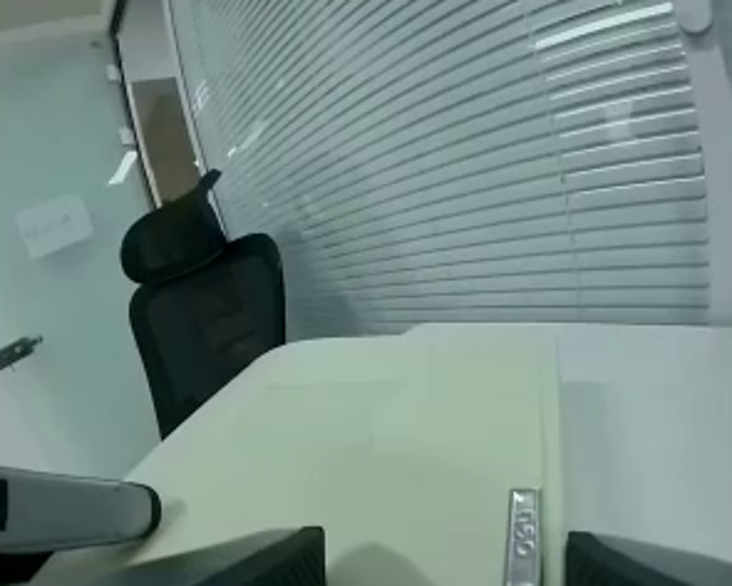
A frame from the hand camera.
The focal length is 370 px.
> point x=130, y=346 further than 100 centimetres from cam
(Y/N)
Y
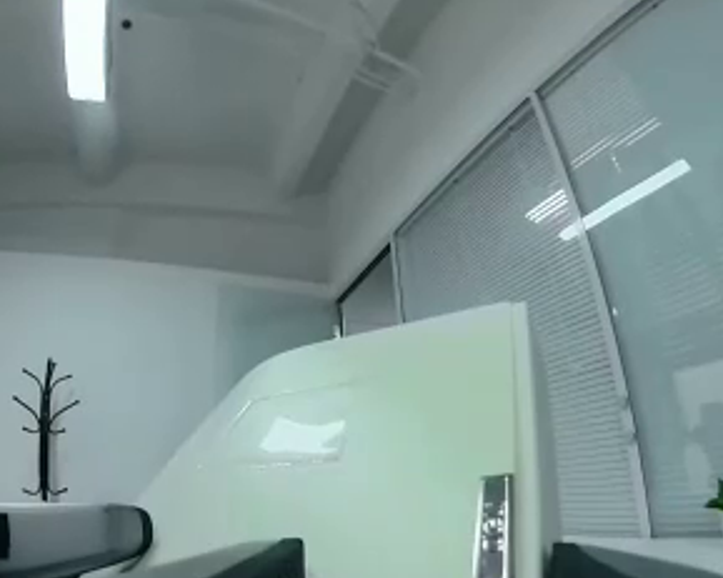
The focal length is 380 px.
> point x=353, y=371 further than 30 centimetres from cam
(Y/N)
N
